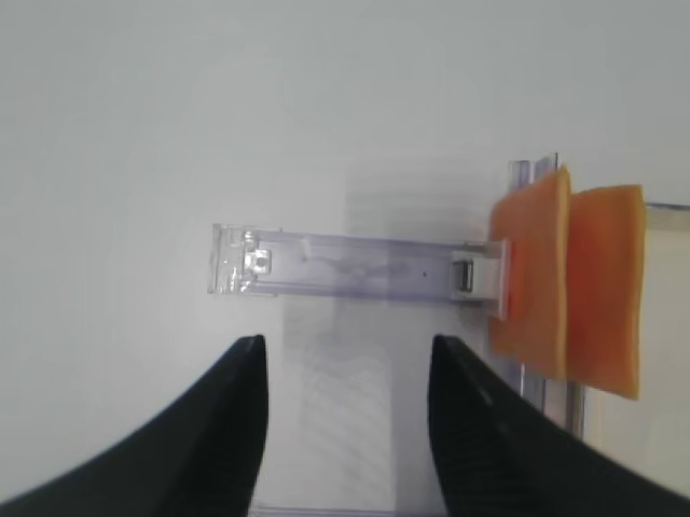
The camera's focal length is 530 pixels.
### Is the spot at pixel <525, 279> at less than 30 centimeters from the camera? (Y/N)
Y.

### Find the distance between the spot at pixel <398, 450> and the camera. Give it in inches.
11.5 inches.

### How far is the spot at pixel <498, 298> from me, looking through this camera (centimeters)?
25.5 centimeters.

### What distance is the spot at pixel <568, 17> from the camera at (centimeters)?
31.0 centimeters.

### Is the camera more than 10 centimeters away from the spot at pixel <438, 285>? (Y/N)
Y.

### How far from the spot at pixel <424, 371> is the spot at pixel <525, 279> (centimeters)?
9.0 centimeters.

